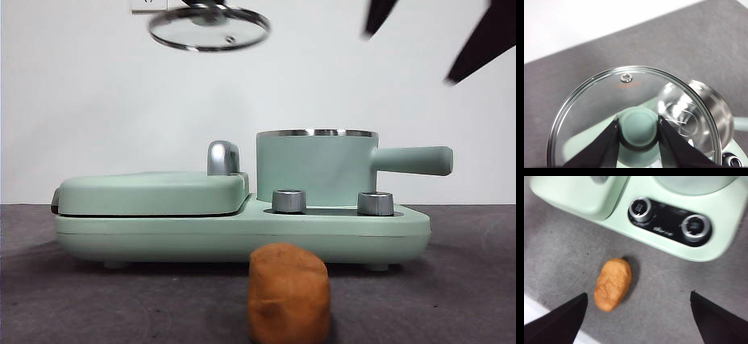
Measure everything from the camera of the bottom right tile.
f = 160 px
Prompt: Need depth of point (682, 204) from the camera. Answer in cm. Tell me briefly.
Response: The distance from the camera to point (682, 204) is 24.1 cm.

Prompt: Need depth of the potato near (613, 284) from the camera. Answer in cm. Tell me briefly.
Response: The distance from the camera to the potato near (613, 284) is 26.4 cm.

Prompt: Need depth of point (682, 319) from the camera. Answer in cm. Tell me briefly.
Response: The distance from the camera to point (682, 319) is 27.1 cm.

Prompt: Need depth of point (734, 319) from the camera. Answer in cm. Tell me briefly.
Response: The distance from the camera to point (734, 319) is 8.1 cm.

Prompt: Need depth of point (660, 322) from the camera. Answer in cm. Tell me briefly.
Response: The distance from the camera to point (660, 322) is 27.9 cm.

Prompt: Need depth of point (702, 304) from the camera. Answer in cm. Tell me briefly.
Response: The distance from the camera to point (702, 304) is 10.0 cm.

